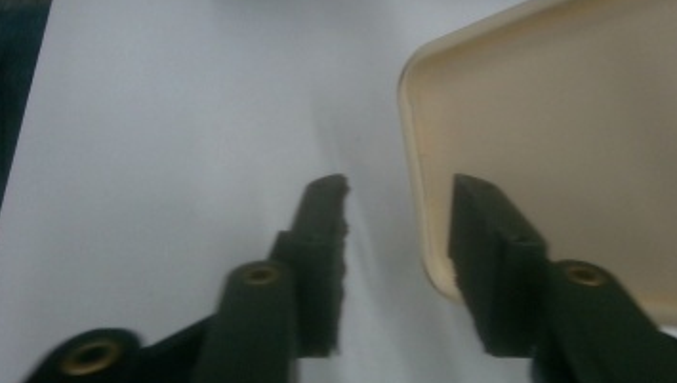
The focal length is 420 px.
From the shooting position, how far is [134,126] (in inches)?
7.38

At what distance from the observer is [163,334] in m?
0.15

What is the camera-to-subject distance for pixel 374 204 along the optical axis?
0.18 metres

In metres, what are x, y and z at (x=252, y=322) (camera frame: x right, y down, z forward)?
(-0.012, 0.019, 0.060)

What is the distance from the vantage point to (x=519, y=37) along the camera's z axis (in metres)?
0.11

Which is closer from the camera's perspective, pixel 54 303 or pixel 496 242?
pixel 496 242

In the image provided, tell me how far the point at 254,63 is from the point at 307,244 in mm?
157

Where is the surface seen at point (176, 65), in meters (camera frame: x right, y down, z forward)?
(-0.078, -0.061, 0.204)

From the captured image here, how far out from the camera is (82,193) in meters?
0.17

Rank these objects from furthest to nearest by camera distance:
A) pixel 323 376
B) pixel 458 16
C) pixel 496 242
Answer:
1. pixel 458 16
2. pixel 323 376
3. pixel 496 242

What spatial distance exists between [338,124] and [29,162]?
0.427ft

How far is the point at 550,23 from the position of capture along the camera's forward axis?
0.339 ft

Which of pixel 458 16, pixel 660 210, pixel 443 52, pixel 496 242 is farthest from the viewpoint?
pixel 458 16

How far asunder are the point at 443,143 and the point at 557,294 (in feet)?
0.28

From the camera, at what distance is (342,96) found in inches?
8.14

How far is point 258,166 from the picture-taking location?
0.18 m

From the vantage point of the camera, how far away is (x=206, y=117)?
0.635 ft

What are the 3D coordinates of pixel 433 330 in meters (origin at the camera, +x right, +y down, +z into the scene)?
(0.038, 0.055, 0.162)

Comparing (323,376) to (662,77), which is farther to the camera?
(323,376)

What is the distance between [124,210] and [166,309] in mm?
45

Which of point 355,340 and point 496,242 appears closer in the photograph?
point 496,242

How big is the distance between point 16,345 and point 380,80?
0.18m

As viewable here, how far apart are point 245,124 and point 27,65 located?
14.1 cm
